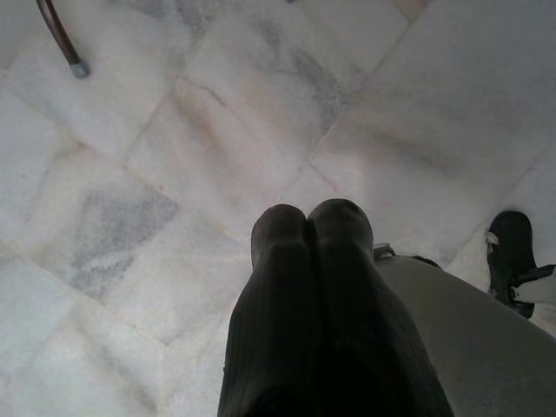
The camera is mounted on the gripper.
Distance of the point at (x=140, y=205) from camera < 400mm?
No.
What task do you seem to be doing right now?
None clear; gripper empty above the floor.
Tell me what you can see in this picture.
I'm looking down at a pale, tiled floor, with my two dark gripper fingers in the middle, a grey rounded surface at the lower right, a black shoe near the right edge and a thin brown leg-like object at the top left.
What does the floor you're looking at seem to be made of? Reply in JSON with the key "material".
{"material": "marble"}
